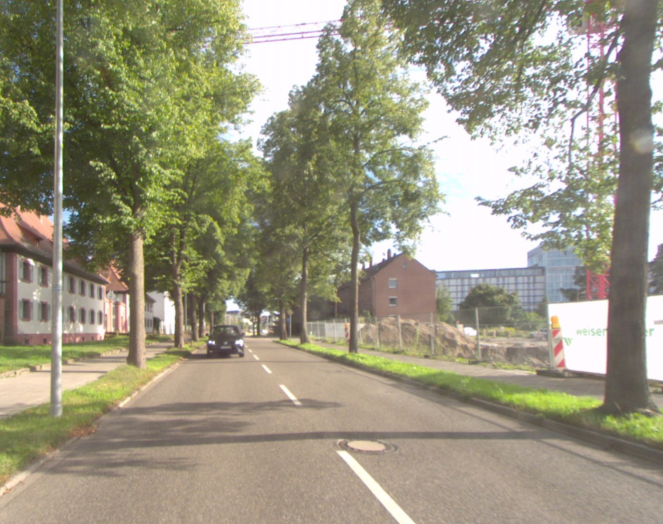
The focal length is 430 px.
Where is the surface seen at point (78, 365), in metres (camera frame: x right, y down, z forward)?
(-9.79, 3.89, 14.76)

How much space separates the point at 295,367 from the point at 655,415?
1107cm

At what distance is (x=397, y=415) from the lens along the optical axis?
27.0 feet

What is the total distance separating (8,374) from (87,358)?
21.1 feet

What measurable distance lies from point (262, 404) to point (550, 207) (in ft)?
21.9

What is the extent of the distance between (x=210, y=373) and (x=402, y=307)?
187ft

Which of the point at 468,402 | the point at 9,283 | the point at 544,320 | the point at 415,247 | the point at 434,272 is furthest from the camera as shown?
the point at 434,272

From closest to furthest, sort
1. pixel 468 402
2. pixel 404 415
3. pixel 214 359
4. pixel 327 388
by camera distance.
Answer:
pixel 404 415 < pixel 468 402 < pixel 327 388 < pixel 214 359

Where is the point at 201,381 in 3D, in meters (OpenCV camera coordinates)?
(-3.97, 3.56, 12.35)

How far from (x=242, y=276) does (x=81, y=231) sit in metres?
50.7

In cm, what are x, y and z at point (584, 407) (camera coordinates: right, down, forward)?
(429, 261, 854)

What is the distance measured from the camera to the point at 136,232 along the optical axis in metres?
13.0

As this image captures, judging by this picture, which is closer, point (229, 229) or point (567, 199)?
point (567, 199)

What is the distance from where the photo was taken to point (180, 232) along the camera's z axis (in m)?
25.9

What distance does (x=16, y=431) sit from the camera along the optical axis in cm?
537

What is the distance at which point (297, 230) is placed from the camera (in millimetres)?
29780

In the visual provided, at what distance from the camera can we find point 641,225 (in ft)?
23.2

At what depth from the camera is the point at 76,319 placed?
124 feet

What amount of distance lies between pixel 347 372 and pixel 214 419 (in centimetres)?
896

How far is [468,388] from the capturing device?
1036 centimetres

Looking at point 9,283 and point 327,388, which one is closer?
point 327,388

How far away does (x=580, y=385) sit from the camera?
11.7 meters

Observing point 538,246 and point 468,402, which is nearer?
point 468,402
